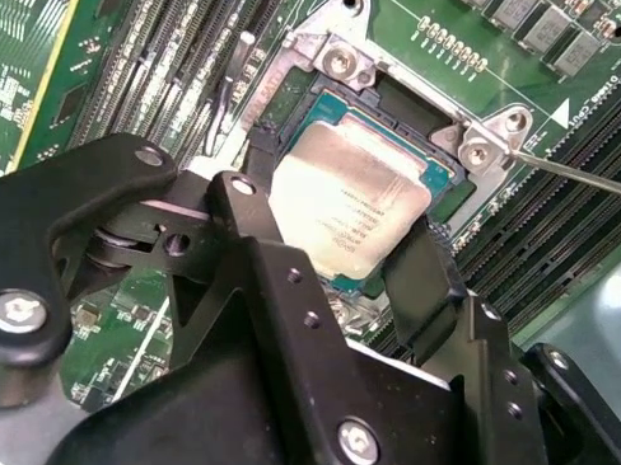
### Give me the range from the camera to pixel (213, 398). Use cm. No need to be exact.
6

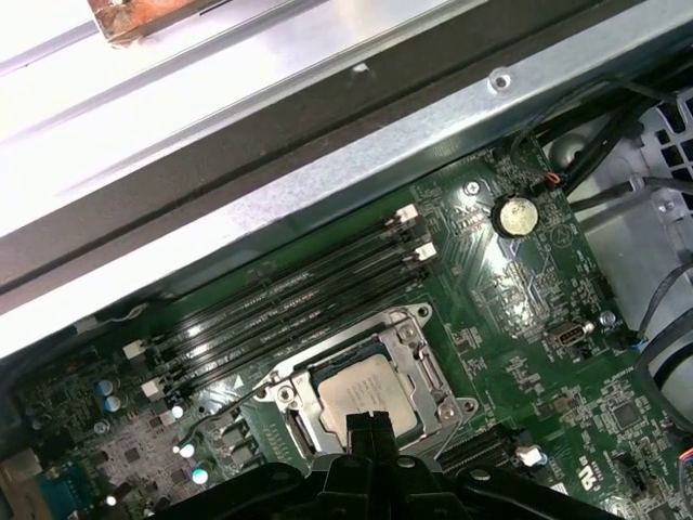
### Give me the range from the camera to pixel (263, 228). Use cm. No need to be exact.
8

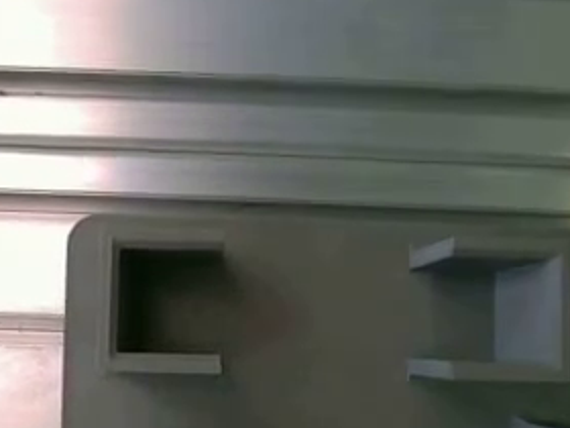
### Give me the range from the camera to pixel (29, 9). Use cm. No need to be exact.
26

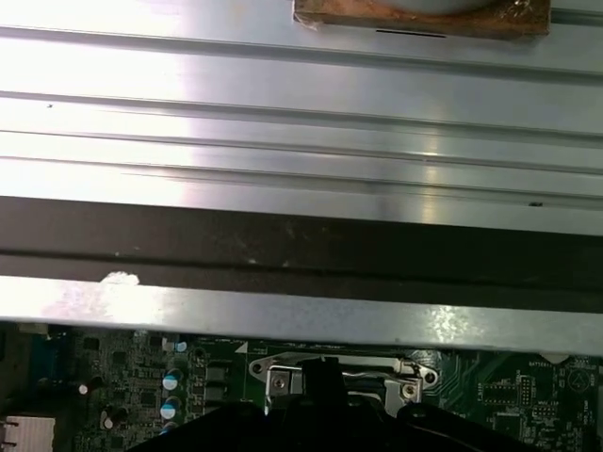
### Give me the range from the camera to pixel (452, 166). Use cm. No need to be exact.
24

